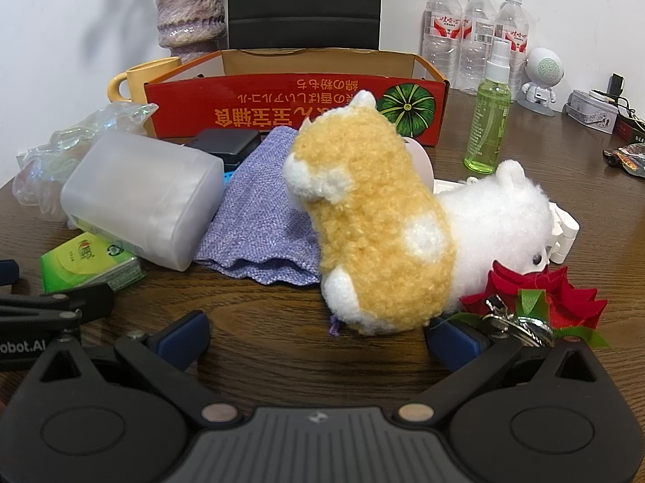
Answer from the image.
**Question:** Say the depth of the purple pouch at (261, 226). (Unit: m) Just the number.
**Answer:** 0.194

**Question:** Before I do anything, I need to know how wide the yellow plush at (373, 226) is. (Unit: m) Just the number.
**Answer:** 0.050

**Question:** Estimate the camera's range to the yellow plush at (373, 226). (Unit: m) Just the number.
**Answer:** 0.124

**Question:** Say the depth of the white plush at (499, 213). (Unit: m) Just the number.
**Answer:** 0.128

